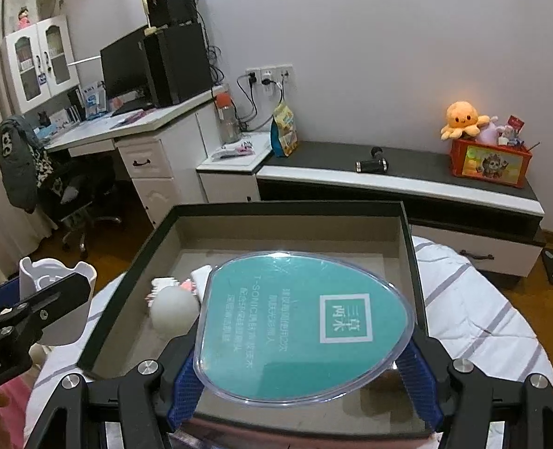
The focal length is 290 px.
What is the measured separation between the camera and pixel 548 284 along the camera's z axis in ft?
2.876

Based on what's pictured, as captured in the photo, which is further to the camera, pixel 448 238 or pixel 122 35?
pixel 122 35

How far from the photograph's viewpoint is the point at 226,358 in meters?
0.080

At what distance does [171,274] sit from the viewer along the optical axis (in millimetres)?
333

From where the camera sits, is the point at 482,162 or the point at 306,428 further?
the point at 482,162

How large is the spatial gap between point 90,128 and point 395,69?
1673mm

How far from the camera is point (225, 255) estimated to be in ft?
1.137

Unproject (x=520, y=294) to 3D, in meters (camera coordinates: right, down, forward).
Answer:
(1.053, 0.297, 0.892)

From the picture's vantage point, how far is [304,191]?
113.7cm

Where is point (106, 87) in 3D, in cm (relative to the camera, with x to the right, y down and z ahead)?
(-111.0, -88.0, 146.1)

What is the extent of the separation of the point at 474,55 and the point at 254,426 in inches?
52.34

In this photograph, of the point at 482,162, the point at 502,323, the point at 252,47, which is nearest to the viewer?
the point at 502,323

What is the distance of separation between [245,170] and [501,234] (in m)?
1.054

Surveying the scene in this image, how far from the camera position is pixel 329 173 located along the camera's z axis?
1.095 m

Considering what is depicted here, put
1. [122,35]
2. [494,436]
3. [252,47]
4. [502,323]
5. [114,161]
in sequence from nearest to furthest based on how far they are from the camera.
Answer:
[494,436] < [502,323] < [252,47] < [122,35] < [114,161]

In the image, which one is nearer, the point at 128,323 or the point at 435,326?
the point at 435,326

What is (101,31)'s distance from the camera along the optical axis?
4.593ft

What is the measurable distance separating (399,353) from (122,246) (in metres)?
1.870

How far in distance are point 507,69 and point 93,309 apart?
4.831 ft

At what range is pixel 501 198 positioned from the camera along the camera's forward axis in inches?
32.32

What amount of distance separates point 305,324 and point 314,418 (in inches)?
6.04

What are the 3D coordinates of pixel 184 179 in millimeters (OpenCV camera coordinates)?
(-409, -203, 1228)

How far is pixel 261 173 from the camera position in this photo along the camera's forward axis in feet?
3.878
